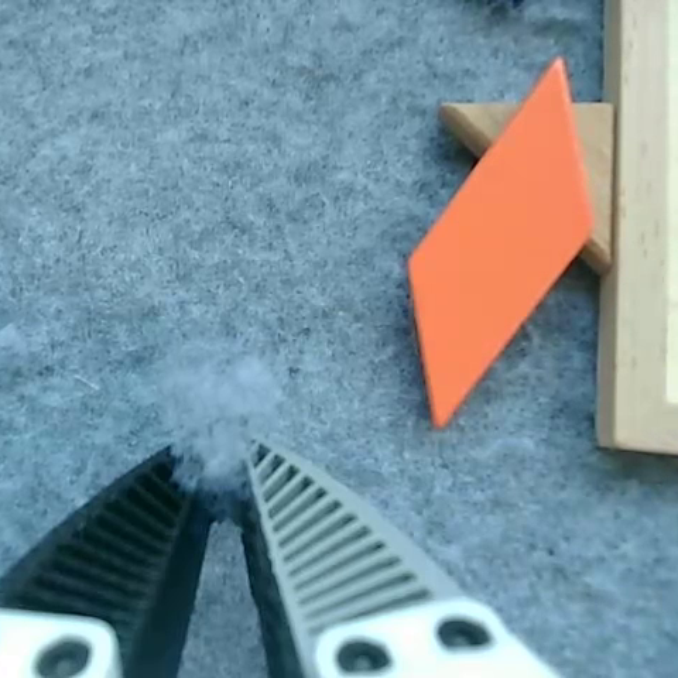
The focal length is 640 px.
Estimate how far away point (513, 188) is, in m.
0.115
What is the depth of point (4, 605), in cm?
7.7
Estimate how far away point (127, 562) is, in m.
0.090
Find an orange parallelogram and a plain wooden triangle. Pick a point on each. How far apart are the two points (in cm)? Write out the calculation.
Orange parallelogram: at (503, 240), depth ≈ 11.5 cm
Plain wooden triangle: at (482, 123), depth ≈ 12.6 cm
Difference in the image plane ≈ 2.5 cm
Depth difference = 12.6 - 11.5 = 1.1 cm
Distance = √(difference in the image plane² + depth difference²) = √(2.5² + 1.1²) = 2.7 cm
